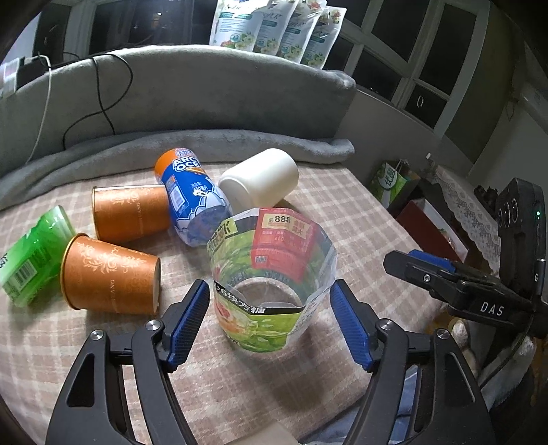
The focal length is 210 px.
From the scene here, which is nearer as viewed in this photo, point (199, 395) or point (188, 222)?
point (199, 395)

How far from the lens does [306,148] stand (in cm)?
38.7

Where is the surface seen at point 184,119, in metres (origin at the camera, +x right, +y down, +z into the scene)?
(-0.145, -0.183, 0.303)

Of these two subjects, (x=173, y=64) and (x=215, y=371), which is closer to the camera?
(x=215, y=371)

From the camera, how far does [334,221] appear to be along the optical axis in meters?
0.32

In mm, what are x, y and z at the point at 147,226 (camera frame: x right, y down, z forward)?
(-125, -1, 190)

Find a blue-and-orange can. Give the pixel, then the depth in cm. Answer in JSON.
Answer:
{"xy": [192, 202], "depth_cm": 18.8}

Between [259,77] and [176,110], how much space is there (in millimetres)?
152

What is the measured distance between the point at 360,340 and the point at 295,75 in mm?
409

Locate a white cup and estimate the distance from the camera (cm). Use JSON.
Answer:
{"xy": [260, 180], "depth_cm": 23.3}

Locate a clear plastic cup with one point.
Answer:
[271, 301]

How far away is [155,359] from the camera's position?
0.178 feet

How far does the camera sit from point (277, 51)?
367 millimetres

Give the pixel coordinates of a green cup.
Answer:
(31, 253)

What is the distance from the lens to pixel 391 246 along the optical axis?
0.31 metres

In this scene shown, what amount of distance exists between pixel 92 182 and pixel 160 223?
0.602ft

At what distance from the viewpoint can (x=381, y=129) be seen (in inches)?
20.49

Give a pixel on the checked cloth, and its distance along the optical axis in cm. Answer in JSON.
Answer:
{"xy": [343, 212], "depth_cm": 34.0}

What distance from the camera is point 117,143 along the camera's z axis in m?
0.25

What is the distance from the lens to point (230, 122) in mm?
346

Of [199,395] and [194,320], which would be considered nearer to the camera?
[194,320]

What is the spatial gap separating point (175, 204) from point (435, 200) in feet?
3.37
